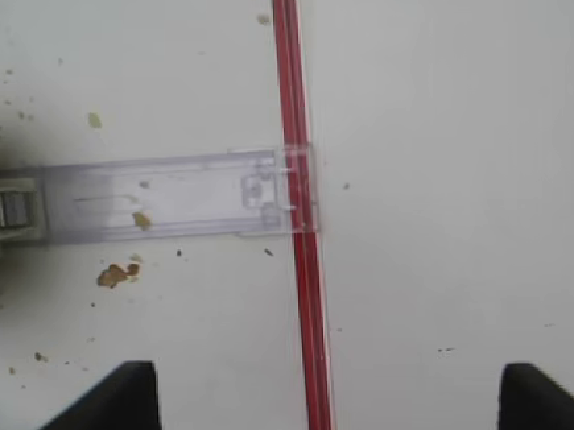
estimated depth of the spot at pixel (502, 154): 27.2 centimeters.
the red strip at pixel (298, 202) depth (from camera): 28.0 centimeters.
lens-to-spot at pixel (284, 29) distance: 27.6 centimeters.
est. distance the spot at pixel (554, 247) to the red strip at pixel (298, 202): 11.3 centimeters.
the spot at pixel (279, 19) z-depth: 27.6 centimeters.
